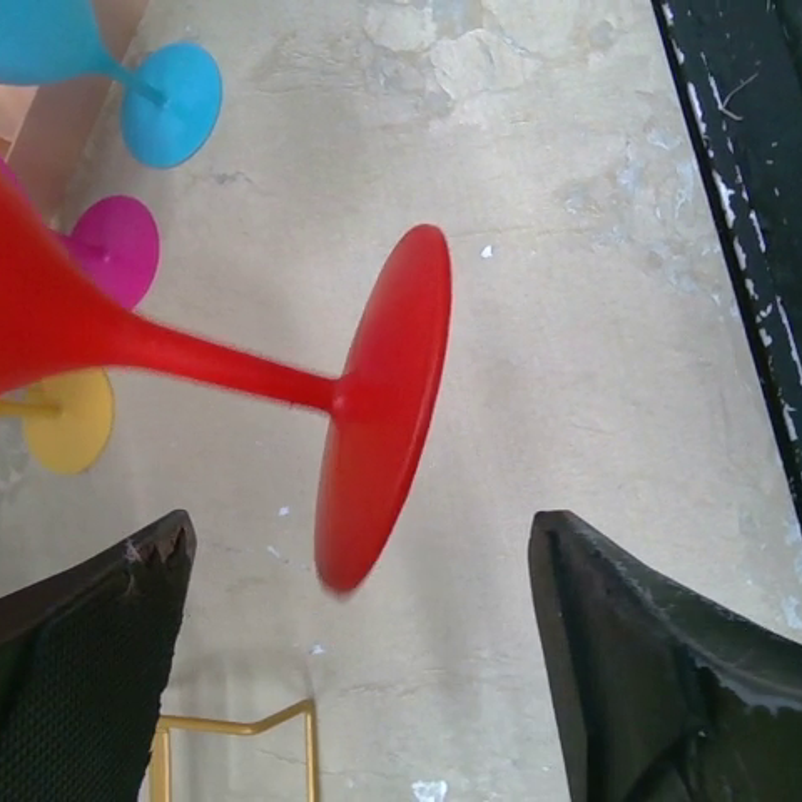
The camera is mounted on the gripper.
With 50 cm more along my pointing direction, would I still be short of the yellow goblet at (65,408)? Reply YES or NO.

NO

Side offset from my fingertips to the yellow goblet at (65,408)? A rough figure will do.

It's 20 cm left.

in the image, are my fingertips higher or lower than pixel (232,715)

In the image, the fingertips appear higher than pixel (232,715).

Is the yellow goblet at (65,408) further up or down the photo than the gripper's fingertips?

In the photo, the yellow goblet at (65,408) appears further up.

